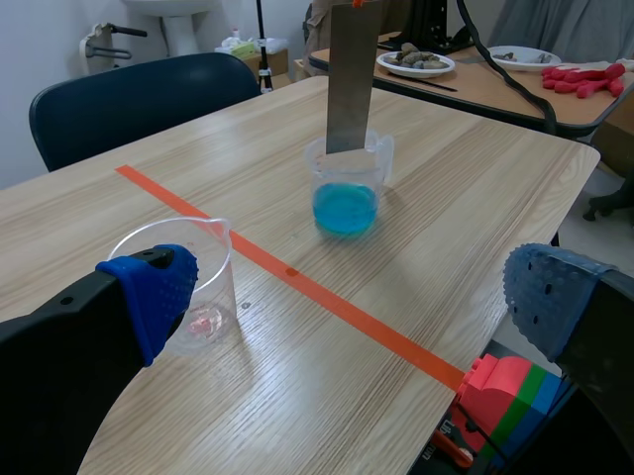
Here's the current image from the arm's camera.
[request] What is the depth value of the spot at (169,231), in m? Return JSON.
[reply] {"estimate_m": 0.323}
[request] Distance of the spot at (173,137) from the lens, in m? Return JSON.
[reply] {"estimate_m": 0.650}
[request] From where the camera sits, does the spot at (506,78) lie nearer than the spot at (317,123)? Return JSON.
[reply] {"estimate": false}
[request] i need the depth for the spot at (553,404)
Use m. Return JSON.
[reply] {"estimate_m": 0.243}
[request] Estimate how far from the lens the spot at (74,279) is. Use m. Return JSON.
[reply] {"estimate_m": 0.394}
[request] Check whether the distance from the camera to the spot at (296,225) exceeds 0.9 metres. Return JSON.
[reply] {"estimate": false}
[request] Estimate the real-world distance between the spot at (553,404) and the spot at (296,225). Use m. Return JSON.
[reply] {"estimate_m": 0.306}
